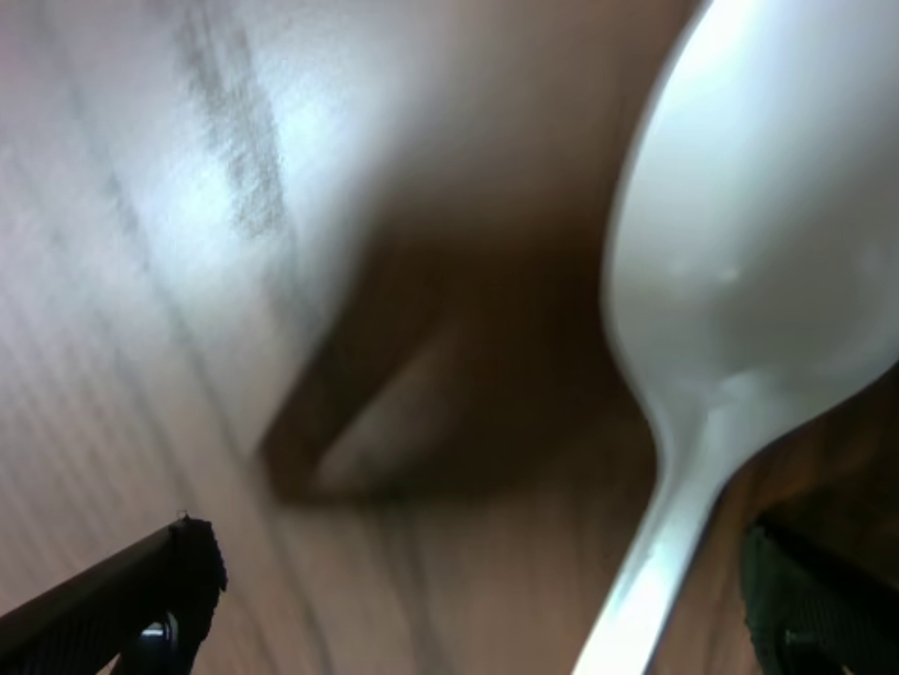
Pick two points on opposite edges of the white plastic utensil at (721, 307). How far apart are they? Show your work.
True size ≈ 3.7 cm
Edge pixels: (607, 265), (884, 369)
Size in pixels = √((884 - 607)² + (369 - 265)²) = 296 px
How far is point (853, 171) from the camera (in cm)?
6.3
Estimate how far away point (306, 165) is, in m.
0.074
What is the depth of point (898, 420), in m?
0.081
